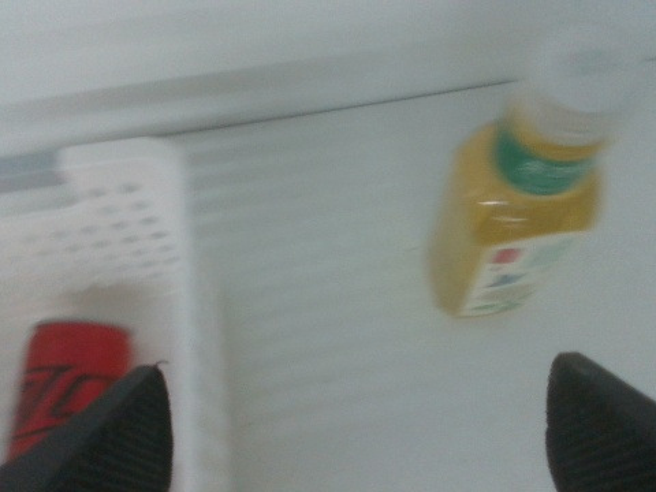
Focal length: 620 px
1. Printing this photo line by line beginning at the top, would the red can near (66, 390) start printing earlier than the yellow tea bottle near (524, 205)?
no
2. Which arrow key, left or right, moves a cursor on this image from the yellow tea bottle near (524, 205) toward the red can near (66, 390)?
left
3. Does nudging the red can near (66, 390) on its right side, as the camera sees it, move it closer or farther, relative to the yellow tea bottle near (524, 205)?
farther
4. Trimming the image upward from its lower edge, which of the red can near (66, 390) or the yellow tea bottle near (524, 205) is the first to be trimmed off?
the red can
